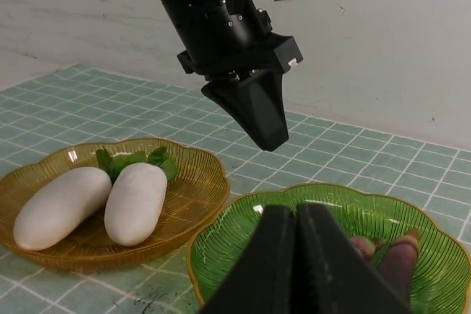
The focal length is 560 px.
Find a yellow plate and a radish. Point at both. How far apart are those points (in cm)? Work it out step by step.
Yellow plate: at (187, 195), depth ~ 65.4 cm
Radish: at (71, 197), depth ~ 57.7 cm
Offset across the image ~ 10.7 cm
Depth offset = 65.4 - 57.7 = 7.7 cm
Straight-line distance = sqrt(offset across the image**2 + depth offset**2) = sqrt(10.7**2 + 7.7**2) = 13.2 cm
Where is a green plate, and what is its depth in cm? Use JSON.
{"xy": [374, 215], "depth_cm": 57.9}
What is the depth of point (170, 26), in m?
1.029
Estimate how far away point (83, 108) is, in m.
0.939
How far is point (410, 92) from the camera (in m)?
0.828
